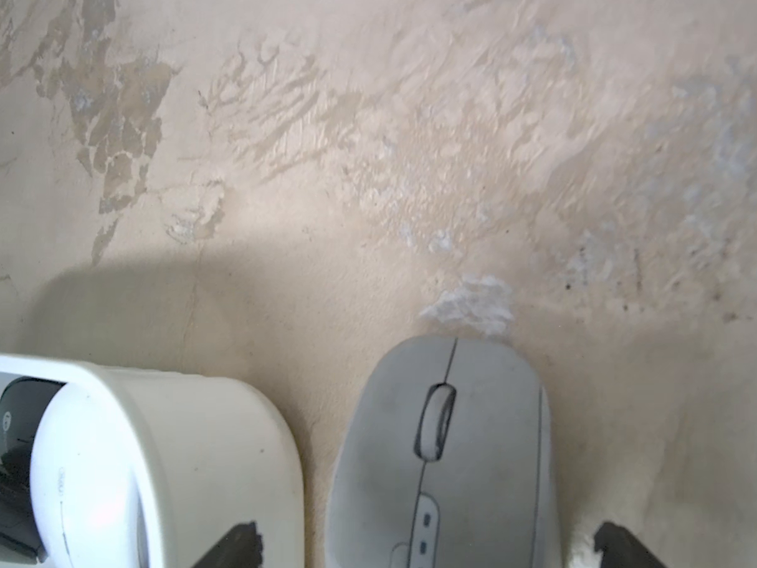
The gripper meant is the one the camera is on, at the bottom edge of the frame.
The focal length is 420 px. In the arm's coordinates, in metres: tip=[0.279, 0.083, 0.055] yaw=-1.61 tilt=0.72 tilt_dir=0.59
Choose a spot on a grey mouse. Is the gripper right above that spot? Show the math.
Grey mouse: at (444, 495)
Spot straight below the gripper: (445, 540)
Gap right in the image ≈ -0.001 m
Gap up in the image ≈ 0.009 m
Image right, in the arm's axes = (cos(yaw), sin(yaw)) = (cos(-1.61), sin(-1.61)) = (-0.039, -0.999)
Image up, in the arm's axes = (-sin(yaw), cos(yaw)) = (0.999, -0.039)
Move = gap right · image right + gap up · image up = -0.001 · (-0.039, -0.999) + 0.009 · (0.999, -0.039) = (0.009, 0.001) m
New position = tip + move = (0.279, 0.083) + (0.009, 0.001) = (0.288, 0.084) m
Distance to move = √(0.009² + 0.001²) = 0.009 m
Lined up (within 0.02 m)? 0.009 < 0.02, so yes
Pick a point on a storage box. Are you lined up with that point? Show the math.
Storage box: at (225, 410)
Spot straight below the gripper: (445, 540)
Gap right in the image ≈ -0.084 m
Gap up in the image ≈ 0.024 m
Image right, in the arm's axes = (cos(yaw), sin(yaw)) = (cos(-1.61), sin(-1.61)) = (-0.039, -0.999)
Image up, in the arm's axes = (-sin(yaw), cos(yaw)) = (0.999, -0.039)
Move = gap right · image right + gap up · image up = -0.084 · (-0.039, -0.999) + 0.024 · (0.999, -0.039) = (0.027, 0.083) m
New position = tip + move = (0.279, 0.083) + (0.027, 0.083) = (0.306, 0.166) m
Distance to move = √(0.027² + 0.083²) = 0.087 m
Lined up (within 0.02 m)? 0.087 ≥ 0.02, so no
